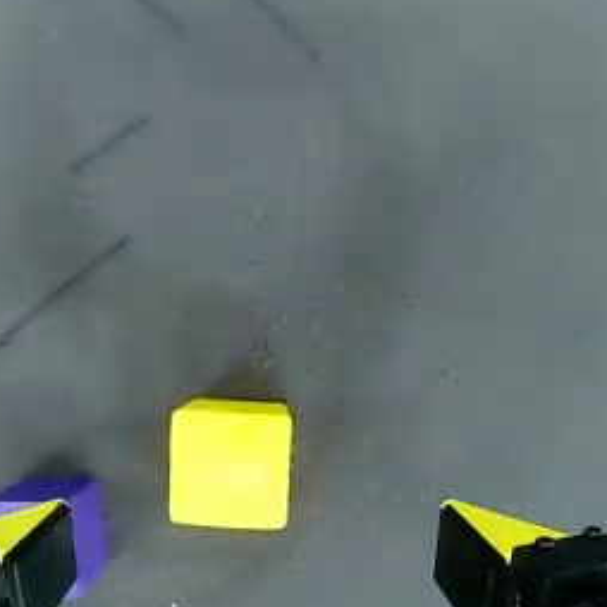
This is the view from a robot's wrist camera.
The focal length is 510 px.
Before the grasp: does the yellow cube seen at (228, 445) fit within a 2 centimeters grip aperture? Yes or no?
No
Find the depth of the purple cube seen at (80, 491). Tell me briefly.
Around 13.6 centimeters.
